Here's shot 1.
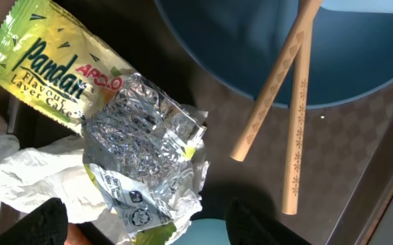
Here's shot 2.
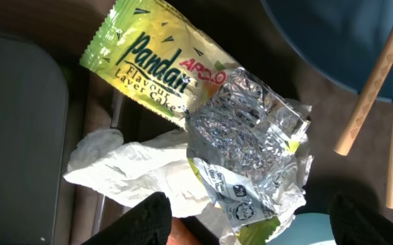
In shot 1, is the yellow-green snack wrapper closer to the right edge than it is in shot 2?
No
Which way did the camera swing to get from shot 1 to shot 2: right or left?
Left
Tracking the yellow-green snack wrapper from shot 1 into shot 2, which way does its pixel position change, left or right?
Right
